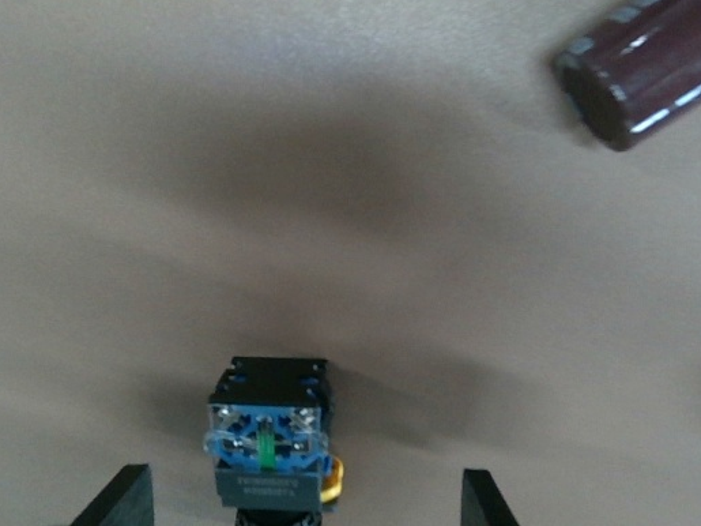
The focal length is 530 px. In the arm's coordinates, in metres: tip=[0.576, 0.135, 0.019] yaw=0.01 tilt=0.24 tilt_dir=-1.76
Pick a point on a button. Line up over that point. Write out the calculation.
Button: pixel (268, 484)
Where the gripper would land: (311, 480)
Error right in the image ≈ -0.012 m
Error up in the image ≈ 0.002 m
Image right, in the arm's axes = (cos(yaw), sin(yaw)) = (cos(0.01), sin(0.01)) = (1.000, 0.010)
Image up, in the arm's axes = (-sin(yaw), cos(yaw)) = (-0.010, 1.000)
Move = error right × image right + error up × image up = -0.012 × (1.000, 0.010) + 0.002 × (-0.010, 1.000) = (-0.012, 0.002) m
Target = tip + move = (0.576, 0.135) + (-0.012, 0.002) = (0.564, 0.137) m
Distance to move = √((-0.012)² + 0.002²) = 0.012 m
Lined up to begin with (within 0.02 m)? 0.012 < 0.02, so yes
